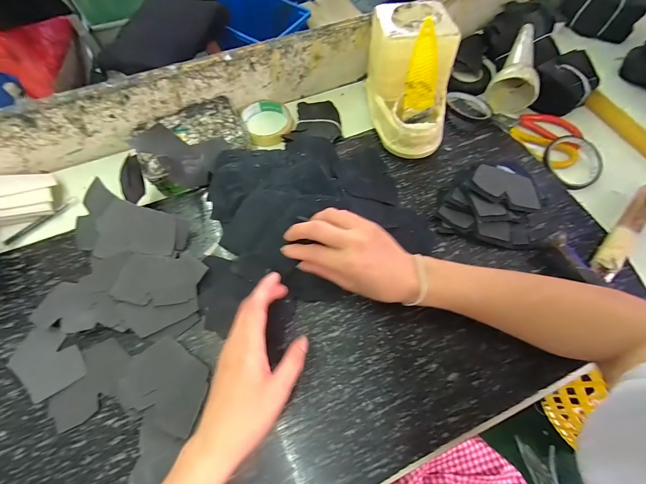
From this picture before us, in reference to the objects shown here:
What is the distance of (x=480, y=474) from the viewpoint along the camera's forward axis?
420 millimetres

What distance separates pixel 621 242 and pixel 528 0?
450mm

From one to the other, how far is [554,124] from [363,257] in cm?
43.7

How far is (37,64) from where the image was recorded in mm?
1209

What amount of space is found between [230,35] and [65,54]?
2.813ft

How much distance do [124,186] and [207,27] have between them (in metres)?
0.932

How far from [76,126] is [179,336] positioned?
33.3cm

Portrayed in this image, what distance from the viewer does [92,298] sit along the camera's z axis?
0.336m

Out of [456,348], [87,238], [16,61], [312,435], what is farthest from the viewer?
[16,61]

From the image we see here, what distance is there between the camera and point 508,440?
3.088 feet

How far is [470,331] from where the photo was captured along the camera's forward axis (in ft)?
1.079

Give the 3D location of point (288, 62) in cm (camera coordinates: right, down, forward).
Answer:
(-5.4, -27.7, 45.5)

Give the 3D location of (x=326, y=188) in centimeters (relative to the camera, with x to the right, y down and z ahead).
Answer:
(0.4, -6.1, 34.0)

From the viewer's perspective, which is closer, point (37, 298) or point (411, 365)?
point (411, 365)

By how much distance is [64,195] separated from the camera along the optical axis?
0.434 m

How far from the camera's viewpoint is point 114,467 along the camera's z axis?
28.1cm

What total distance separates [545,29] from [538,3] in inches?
1.59

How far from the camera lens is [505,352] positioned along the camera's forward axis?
32.3 cm

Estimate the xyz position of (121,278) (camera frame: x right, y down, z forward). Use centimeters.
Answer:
(-23.6, 4.3, 34.8)

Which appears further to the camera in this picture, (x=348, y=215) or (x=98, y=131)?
(x=98, y=131)

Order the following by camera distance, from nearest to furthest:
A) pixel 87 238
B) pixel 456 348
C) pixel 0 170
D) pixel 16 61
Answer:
pixel 456 348
pixel 87 238
pixel 0 170
pixel 16 61

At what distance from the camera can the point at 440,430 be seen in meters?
0.292

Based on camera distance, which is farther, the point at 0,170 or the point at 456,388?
the point at 0,170
